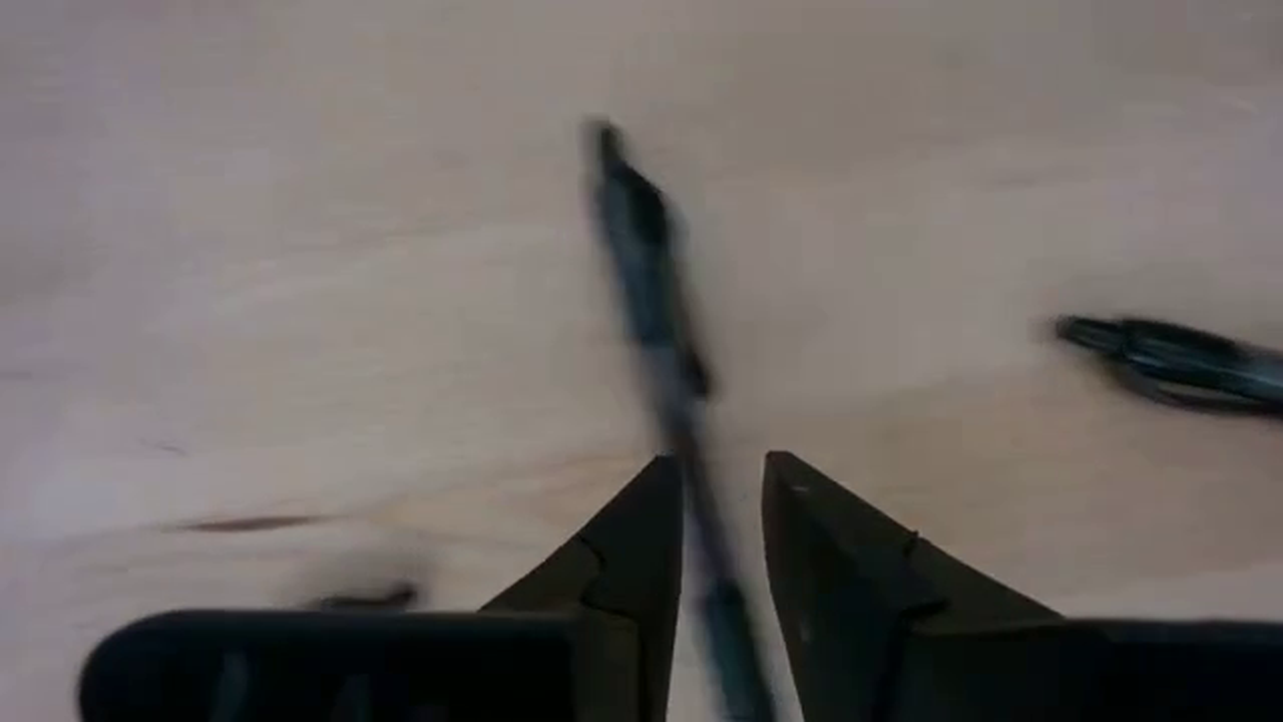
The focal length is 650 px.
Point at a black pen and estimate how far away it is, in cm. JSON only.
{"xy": [1199, 372], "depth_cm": 11.8}
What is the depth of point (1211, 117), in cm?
12.0
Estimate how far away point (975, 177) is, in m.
0.122
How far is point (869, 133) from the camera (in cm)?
12.1
